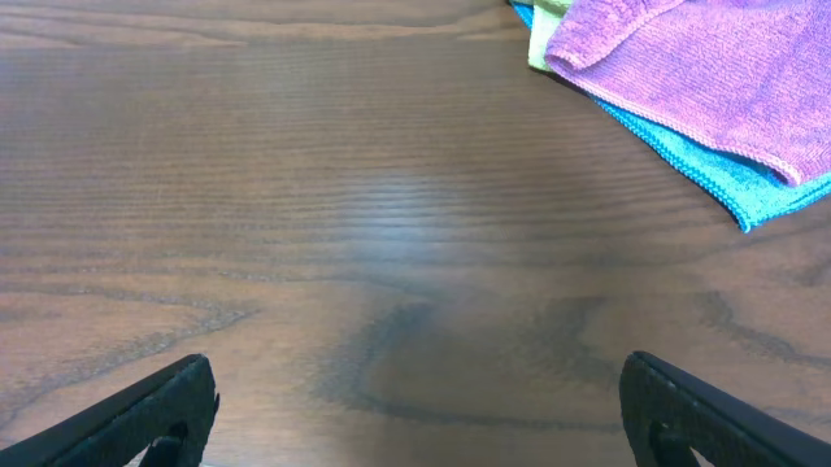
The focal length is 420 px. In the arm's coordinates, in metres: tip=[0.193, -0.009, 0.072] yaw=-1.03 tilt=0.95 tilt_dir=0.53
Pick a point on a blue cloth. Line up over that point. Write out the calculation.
Blue cloth: at (743, 183)
Going straight down, the gripper lands at: (409, 422)
Error right in the image ~ 0.170 m
Error up in the image ~ 0.112 m
Image right, in the arm's axes = (cos(yaw), sin(yaw)) = (cos(-1.03), sin(-1.03)) = (0.515, -0.857)
Image up, in the arm's axes = (-sin(yaw), cos(yaw)) = (0.857, 0.515)
Move = error right * image right + error up * image up = 0.170 * (0.515, -0.857) + 0.112 * (0.857, 0.515) = (0.184, -0.088) m
Goal = tip + move = (0.193, -0.009) + (0.184, -0.088) = (0.377, -0.097) m
Length of the move = sqrt(0.184**2 + (-0.088)**2) = 0.204 m
Lined up before moving (within 0.02 m)? 0.204 >= 0.02, so no
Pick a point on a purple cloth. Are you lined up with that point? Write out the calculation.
Purple cloth: at (710, 65)
Going straight down, the gripper lands at: (409, 422)
Error right in the image ~ 0.153 m
Error up in the image ~ 0.164 m
Image right, in the arm's axes = (cos(yaw), sin(yaw)) = (cos(-1.03), sin(-1.03)) = (0.515, -0.857)
Image up, in the arm's axes = (-sin(yaw), cos(yaw)) = (0.857, 0.515)
Move = error right * image right + error up * image up = 0.153 * (0.515, -0.857) + 0.164 * (0.857, 0.515) = (0.219, -0.047) m
Goal = tip + move = (0.193, -0.009) + (0.219, -0.047) = (0.412, -0.056) m
Length of the move = sqrt(0.219**2 + (-0.047)**2) = 0.224 m
Lined up (within 0.02 m)? 0.224 >= 0.02, so no
